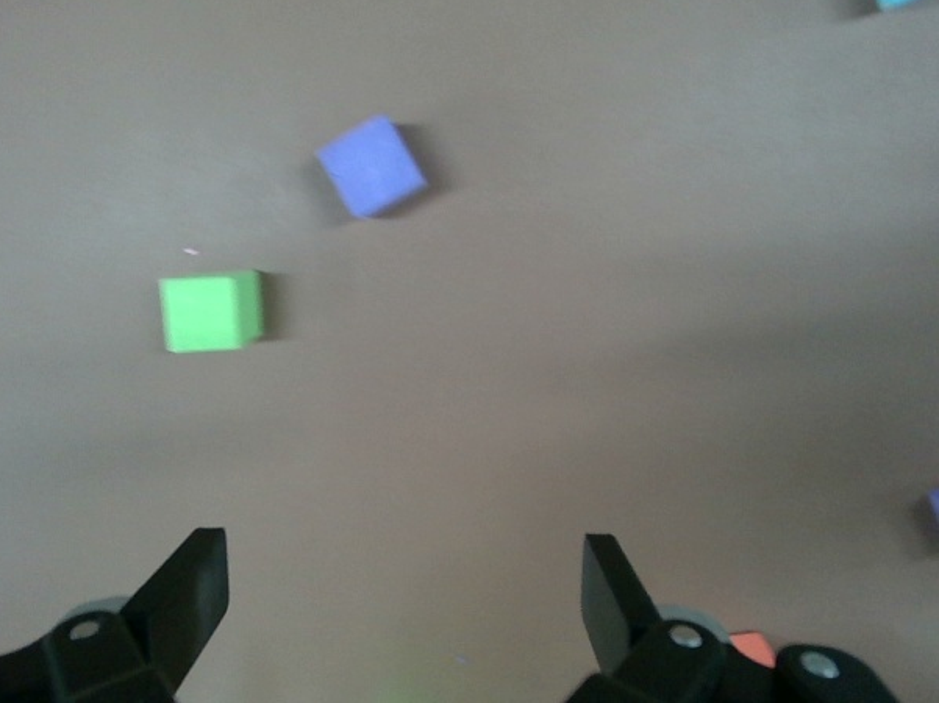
Operator: Distance between end-effector fingertips and the green cube in mm?
Robot: 382
Operator: how much do i slide the jaws over and up or down so they're lined up on the purple block @ (374,172)
Report lengths in mm.
Robot: left 44, up 160
Operator: From the tips of the fingers, how far forward along the approach axis is the purple block @ (374,172) in mm?
Robot: 320
